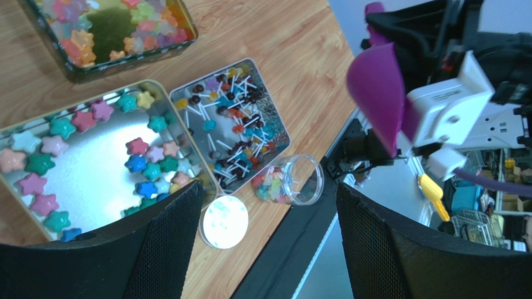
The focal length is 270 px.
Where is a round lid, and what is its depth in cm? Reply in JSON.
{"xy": [224, 221], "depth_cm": 43.4}
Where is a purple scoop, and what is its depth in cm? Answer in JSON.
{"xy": [375, 84], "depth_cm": 22.4}
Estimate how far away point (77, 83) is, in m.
0.327
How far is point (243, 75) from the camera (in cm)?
48.7
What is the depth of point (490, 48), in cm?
23.2
